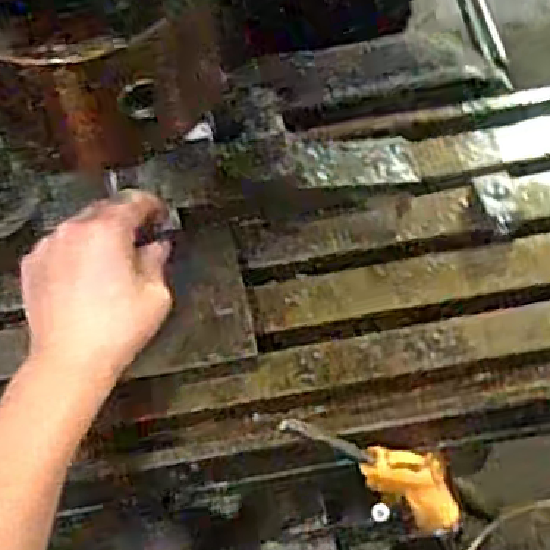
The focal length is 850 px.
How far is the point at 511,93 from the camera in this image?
63.2cm

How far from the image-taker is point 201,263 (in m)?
0.524

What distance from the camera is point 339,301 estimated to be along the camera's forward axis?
0.537 meters

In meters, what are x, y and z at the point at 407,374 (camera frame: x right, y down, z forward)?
(0.081, 0.062, 0.516)

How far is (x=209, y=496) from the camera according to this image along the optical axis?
0.606 metres

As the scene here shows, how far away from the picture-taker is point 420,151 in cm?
57.5

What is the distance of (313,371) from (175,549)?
0.197 meters

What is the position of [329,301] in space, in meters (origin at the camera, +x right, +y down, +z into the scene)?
(0.034, 0.017, 0.535)

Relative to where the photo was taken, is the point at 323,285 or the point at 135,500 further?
the point at 135,500

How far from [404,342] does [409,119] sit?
172 millimetres

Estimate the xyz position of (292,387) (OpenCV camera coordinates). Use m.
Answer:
(0.011, 0.069, 0.507)

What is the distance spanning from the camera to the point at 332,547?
2.050 ft

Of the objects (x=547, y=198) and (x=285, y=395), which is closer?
(x=285, y=395)

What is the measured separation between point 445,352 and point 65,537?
0.986 feet

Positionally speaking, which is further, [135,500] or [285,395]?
[135,500]

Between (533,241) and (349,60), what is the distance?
0.181 m

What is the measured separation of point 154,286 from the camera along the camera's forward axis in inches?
18.61

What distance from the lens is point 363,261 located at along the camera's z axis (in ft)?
1.813

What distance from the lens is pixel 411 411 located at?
513mm

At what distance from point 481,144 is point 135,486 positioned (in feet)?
1.142

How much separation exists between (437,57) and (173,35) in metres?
0.204
